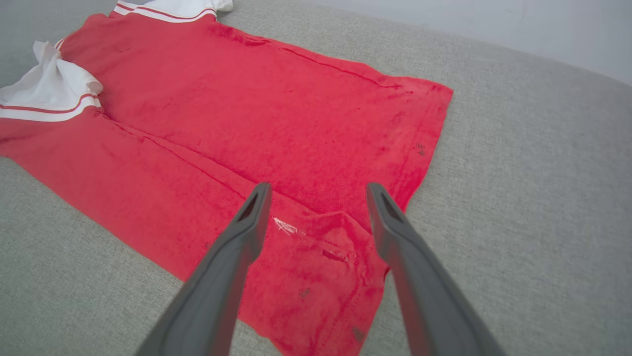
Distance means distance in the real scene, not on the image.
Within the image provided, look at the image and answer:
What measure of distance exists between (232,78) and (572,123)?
336mm

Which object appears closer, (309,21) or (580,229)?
(580,229)

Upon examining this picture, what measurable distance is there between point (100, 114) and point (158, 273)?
0.565 feet

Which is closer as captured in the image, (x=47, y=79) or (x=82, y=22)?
(x=47, y=79)

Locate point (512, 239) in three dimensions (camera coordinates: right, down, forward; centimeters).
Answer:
(14.4, 4.7, 16.9)

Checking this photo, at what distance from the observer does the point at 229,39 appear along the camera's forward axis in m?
0.279

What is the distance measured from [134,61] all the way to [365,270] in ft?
1.074

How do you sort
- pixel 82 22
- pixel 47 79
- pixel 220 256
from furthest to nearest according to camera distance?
1. pixel 82 22
2. pixel 47 79
3. pixel 220 256

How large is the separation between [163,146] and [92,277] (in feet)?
0.373

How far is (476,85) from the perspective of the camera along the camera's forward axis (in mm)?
241

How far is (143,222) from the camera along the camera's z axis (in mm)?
182

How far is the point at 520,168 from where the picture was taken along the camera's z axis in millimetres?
194

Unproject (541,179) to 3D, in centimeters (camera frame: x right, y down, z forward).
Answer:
(18.6, 0.5, 19.0)

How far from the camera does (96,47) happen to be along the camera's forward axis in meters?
0.290

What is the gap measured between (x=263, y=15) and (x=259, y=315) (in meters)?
0.344

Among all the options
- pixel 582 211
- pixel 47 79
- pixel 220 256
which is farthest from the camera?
pixel 47 79

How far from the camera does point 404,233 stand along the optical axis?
0.077 meters

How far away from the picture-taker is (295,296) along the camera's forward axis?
153 mm

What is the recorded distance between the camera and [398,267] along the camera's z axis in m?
0.073

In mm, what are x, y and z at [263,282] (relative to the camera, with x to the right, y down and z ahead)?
(-33, 71, 157)

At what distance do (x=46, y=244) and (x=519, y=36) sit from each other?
676 millimetres

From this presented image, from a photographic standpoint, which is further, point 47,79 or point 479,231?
point 47,79

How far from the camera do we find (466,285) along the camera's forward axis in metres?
0.157
